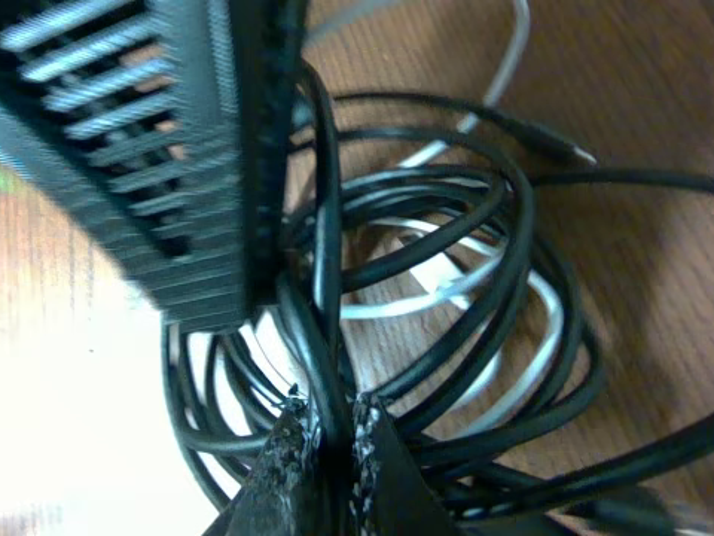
From the lens, the point at (95, 434) is about 0.213 meters away.
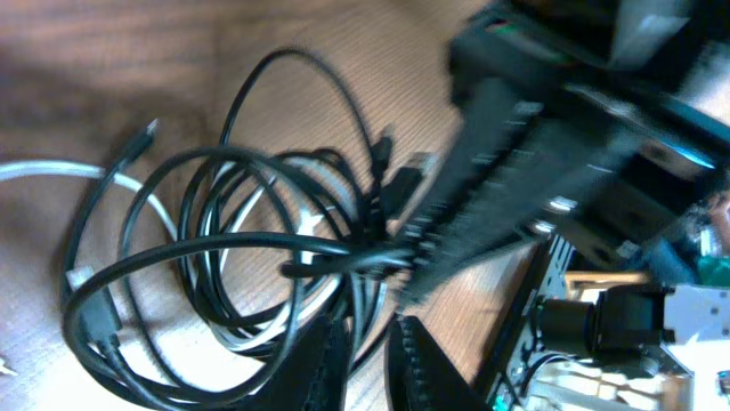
From the lens, the point at (536, 167) is about 0.107 meters away.
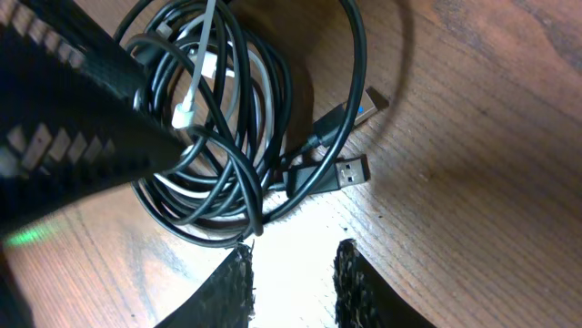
From the lens, the point at (181, 222) is about 0.161 meters away.
